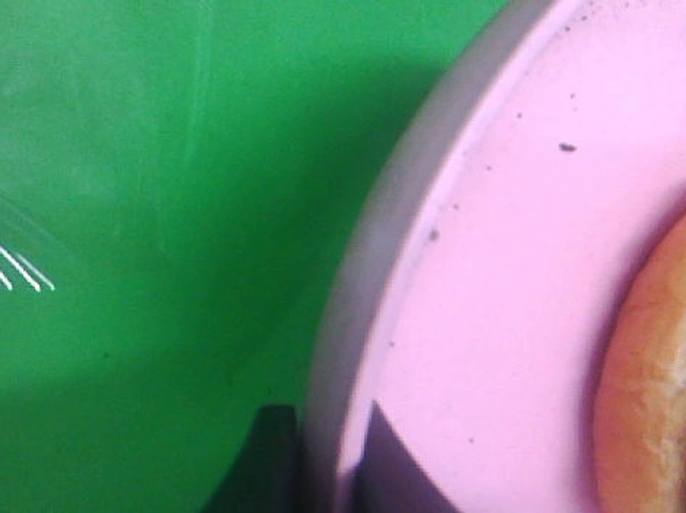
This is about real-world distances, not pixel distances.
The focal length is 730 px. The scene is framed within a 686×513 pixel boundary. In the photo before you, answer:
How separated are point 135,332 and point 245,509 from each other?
0.118 m

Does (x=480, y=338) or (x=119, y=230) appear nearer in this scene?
(x=480, y=338)

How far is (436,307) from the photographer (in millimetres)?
126

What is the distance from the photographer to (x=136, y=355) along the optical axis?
19.4cm

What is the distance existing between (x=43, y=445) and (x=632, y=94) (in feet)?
0.514

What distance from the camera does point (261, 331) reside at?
8.57 inches

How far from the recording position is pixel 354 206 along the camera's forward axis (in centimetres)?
22.8

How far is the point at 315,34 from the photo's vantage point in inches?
8.09

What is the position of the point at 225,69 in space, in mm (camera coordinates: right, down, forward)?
(-31, -49, 191)

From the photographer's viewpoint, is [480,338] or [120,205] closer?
[480,338]

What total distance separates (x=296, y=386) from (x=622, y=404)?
0.358ft

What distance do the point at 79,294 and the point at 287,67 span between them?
83 millimetres

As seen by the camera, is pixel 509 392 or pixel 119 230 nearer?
pixel 509 392

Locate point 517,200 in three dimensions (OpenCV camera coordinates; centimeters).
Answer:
(3.0, -1.0, 13.1)

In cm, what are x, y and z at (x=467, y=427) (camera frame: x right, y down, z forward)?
(2.2, 3.1, 13.4)

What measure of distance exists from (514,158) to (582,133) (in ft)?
0.051

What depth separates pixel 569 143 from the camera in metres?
0.132

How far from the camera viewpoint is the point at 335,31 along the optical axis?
0.688 feet

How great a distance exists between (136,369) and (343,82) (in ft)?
0.330

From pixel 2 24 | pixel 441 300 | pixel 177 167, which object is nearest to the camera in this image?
pixel 441 300

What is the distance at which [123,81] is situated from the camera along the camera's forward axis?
17.5 centimetres

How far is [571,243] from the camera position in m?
0.140

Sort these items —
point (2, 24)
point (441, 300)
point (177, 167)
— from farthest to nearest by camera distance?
point (177, 167), point (2, 24), point (441, 300)
